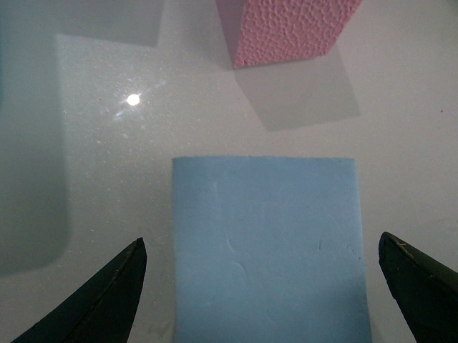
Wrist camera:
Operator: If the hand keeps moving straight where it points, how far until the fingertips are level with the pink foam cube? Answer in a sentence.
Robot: Ignoring sideways offset, the pink foam cube is ahead of the fingertips along the approach axis by 3.3 inches.
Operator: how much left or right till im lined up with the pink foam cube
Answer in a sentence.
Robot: For the fingers to line up with the pink foam cube, the hand should shift 0.4 inches to the right.
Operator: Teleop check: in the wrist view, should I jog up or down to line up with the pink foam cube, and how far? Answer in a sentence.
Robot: Looking through the wrist camera, the vertical separation between the gripper's forward line and the pink foam cube is 2.4 inches up.
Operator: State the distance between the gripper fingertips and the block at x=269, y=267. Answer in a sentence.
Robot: The straight-line distance between the gripper tips and the block at x=269, y=267 is 0.8 inches.
